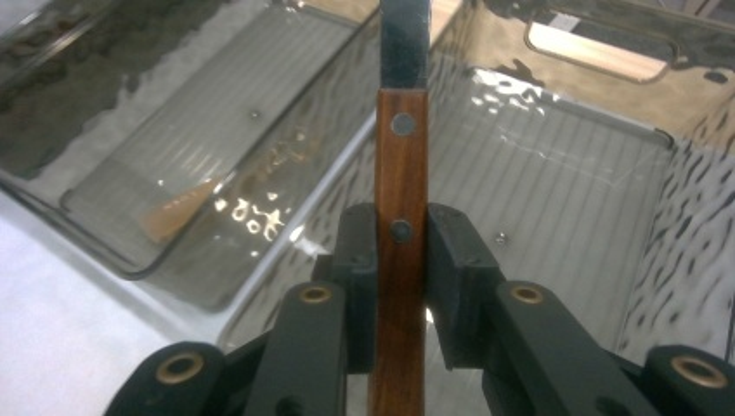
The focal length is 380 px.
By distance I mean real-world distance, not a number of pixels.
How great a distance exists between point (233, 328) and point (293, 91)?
8.08 inches

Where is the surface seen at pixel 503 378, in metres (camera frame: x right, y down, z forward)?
(0.023, 0.029, 0.064)

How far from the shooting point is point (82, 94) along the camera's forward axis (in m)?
0.238

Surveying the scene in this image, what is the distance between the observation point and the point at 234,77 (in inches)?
11.81

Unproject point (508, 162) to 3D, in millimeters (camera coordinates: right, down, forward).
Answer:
(95, -31, 251)

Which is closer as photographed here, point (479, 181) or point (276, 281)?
point (276, 281)

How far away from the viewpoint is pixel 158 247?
0.234 m

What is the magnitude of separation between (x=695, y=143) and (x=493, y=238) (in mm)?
134

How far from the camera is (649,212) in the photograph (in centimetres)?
22.8

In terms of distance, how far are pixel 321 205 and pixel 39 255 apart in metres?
0.210

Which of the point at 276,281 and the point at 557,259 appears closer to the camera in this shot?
the point at 276,281

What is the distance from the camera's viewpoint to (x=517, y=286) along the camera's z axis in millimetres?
70

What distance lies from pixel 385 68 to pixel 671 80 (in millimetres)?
241

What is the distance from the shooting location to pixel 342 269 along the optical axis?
2.76 inches

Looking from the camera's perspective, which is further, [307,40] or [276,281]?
[307,40]

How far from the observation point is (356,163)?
0.172m

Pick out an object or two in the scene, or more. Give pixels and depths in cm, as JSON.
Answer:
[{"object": "wooden-handled steel knife", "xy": [399, 200], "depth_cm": 8.7}]

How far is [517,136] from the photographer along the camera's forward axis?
0.855 ft
